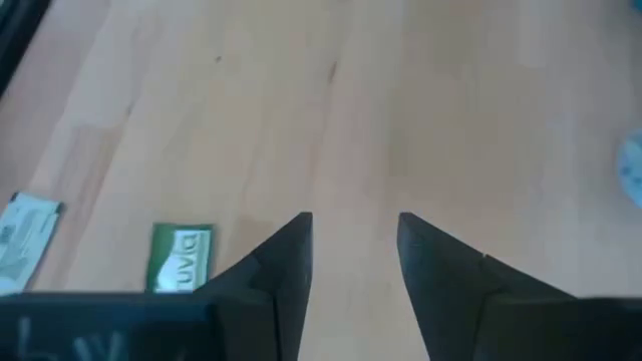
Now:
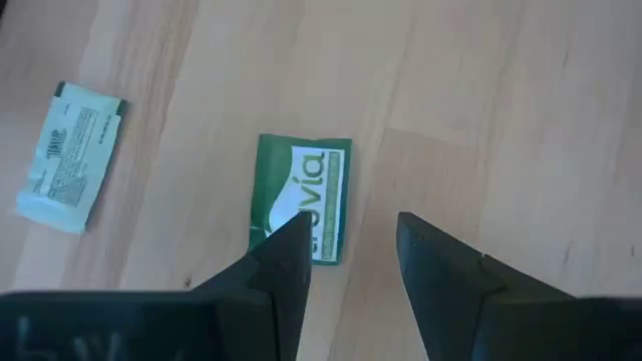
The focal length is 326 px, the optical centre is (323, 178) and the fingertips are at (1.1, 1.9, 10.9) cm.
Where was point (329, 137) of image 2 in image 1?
[201, 222]
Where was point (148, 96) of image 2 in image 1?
[80, 199]
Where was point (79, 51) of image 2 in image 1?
[33, 165]
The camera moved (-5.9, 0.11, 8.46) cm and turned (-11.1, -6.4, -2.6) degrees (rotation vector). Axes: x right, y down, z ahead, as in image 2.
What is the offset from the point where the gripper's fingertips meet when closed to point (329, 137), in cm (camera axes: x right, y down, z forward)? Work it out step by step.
Match in image 1: (201, 222)
Lens distortion: small
With the camera's turn undone = (201, 222) rotated by (11.1, 6.4, 2.6) degrees = (241, 154)
Disparity in x = 241 - 329 = -88 px
Pixels from centre = 241 - 323 = -82 px
Depth = (focal length × move right - pixels from centre × move ahead) / disparity = (326 × (-5.9) - (-82) × 8.46) / (-88) = (-1923.4 - (-693.72)) / (-88) = -1229.68 / (-88) = 14.0 cm
Right of the camera = (x - centre x) × depth / focal length = (329 - 323) × 14.0 / 326 = 0.3 cm
Down from the camera = (y - centre y) × depth / focal length = (137 - 178) × 14.0 / 326 = -1.8 cm
Offset = (right, down, depth) - fingertips = (0.3, -1.8, 14.0) - (1.1, 1.9, 10.9) = (-0.8, -3.7, 3.1) cm
Between the fingers? no
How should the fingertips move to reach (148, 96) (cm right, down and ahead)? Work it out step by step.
Match in image 1: (80, 199)
Lens distortion: small
With the camera's turn undone = (80, 199) rotated by (11.1, 6.4, 2.6) degrees = (131, 127)
Disparity in y = 127 - 96 = 31 px
Pixels from centre = 127 - 178 = -51 px
Depth = (focal length × move down - pixels from centre × move ahead) / disparity = (326 × 0.11 - (-51) × 8.46) / 31 = (35.86 - (-431.46)) / 31 = 467.32 / 31 = 15.1 cm
Right of the camera = (x - centre x) × depth / focal length = (148 - 323) × 15.1 / 326 = -8.1 cm
Down from the camera = (y - centre y) × depth / focal length = (96 - 178) × 15.1 / 326 = -3.8 cm
Offset = (right, down, depth) - fingertips = (-8.1, -3.8, 15.1) - (1.1, 1.9, 10.9) = (-9.2, -5.7, 4.2) cm
Between the fingers? no
